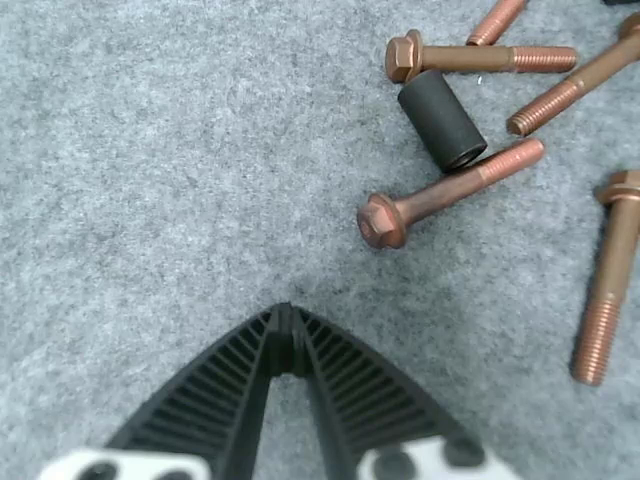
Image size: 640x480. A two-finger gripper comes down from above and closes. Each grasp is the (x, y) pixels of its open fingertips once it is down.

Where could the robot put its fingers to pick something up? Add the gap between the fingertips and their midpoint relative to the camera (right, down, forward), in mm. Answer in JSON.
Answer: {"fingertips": [[347, 269], [481, 96]], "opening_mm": 86, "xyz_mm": [36, -22, 164]}

